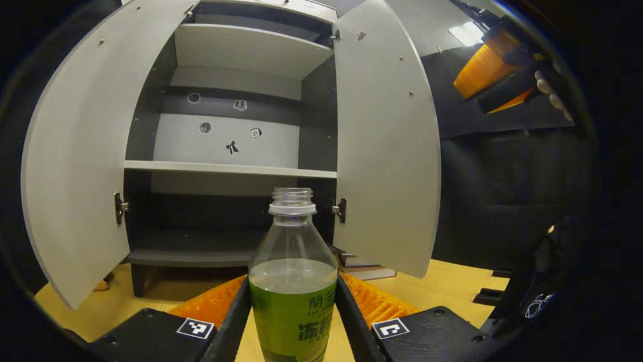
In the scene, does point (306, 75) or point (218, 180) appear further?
point (306, 75)

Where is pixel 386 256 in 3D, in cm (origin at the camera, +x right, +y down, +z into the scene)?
(11.8, 14.6, 32.0)

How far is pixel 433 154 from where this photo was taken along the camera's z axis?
0.865 ft

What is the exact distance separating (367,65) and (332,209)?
0.39 m

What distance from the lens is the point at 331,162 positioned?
50.9 centimetres

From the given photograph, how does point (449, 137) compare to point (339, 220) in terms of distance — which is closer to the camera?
point (339, 220)

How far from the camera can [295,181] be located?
66.0cm

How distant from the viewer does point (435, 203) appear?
258 millimetres

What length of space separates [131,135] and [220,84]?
385 mm

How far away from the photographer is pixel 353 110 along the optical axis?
16.70 inches

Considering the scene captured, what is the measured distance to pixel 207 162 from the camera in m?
0.53

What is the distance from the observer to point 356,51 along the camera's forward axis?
406 mm

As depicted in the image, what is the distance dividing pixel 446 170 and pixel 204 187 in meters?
1.23

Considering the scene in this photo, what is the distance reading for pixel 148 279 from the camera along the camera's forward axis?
308mm

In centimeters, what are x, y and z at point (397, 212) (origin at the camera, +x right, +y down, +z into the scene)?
(12.7, 5.7, 31.5)

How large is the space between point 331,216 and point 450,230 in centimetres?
98.2

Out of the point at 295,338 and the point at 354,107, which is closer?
the point at 295,338

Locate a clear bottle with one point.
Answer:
(293, 310)
